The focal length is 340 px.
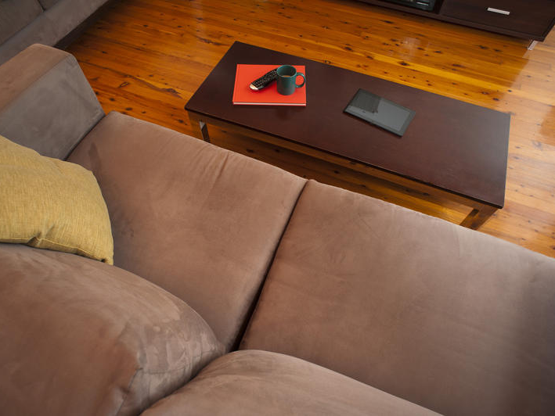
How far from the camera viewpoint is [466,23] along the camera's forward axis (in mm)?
2367

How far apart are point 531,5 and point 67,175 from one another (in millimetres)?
2781

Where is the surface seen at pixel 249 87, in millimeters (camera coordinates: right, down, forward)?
(-124, -536, 1488)

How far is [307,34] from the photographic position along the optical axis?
2412 mm

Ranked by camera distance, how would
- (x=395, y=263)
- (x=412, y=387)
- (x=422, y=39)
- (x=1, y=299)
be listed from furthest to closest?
(x=422, y=39) → (x=395, y=263) → (x=412, y=387) → (x=1, y=299)

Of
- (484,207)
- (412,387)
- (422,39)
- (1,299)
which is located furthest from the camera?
(422,39)

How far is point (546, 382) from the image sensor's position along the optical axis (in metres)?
0.81

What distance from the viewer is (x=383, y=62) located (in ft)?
7.35

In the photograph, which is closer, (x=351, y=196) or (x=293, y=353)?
(x=293, y=353)

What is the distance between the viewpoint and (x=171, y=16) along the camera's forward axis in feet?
8.33

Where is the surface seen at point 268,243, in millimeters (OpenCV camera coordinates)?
(-27, 112, 1052)

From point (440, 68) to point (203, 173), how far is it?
1.87 m

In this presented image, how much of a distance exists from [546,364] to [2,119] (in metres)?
1.65

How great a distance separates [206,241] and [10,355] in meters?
0.56

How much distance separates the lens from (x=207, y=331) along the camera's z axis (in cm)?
81

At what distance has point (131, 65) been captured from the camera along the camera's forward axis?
220 centimetres

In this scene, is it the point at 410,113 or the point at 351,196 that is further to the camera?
the point at 410,113

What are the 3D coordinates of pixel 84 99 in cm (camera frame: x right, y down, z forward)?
(-71, -40, 125)

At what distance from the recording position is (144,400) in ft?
1.72

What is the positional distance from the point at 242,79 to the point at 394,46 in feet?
4.56

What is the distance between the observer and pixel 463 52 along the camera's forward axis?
90.6 inches

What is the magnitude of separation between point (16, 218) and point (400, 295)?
0.93 metres

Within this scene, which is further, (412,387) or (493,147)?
(493,147)
